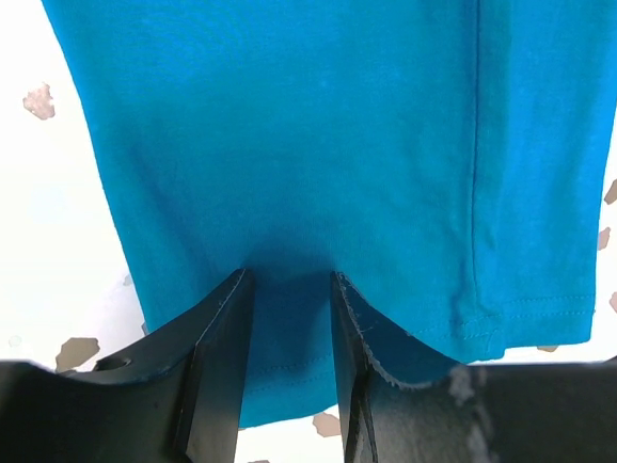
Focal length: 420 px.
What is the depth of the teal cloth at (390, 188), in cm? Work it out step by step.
Real size: about 18.3 cm
Opposite edges: (105, 188), (601, 188)
Size in the image = 601 - 105 = 496 px
Distance = focal length * real size / size in the image = 420 * 18.3 / 496 = 15.5 cm
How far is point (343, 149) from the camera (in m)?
0.145
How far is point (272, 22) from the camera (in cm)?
12.7
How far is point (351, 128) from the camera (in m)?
0.143
